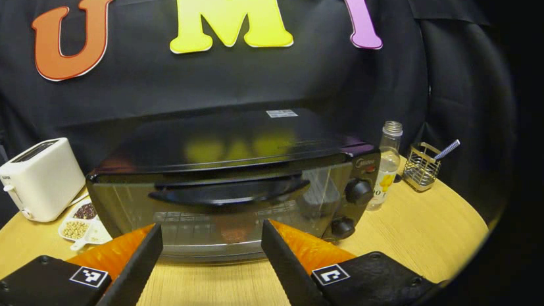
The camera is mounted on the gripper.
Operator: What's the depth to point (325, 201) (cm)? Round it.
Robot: ~24 cm
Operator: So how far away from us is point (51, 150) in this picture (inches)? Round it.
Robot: ~10 in
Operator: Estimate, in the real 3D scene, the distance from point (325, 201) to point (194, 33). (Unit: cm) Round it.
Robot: ~51 cm
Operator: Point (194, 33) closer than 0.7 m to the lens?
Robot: yes
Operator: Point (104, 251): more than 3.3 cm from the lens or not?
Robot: yes
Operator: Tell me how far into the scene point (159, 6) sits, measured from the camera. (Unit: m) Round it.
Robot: ~0.36 m
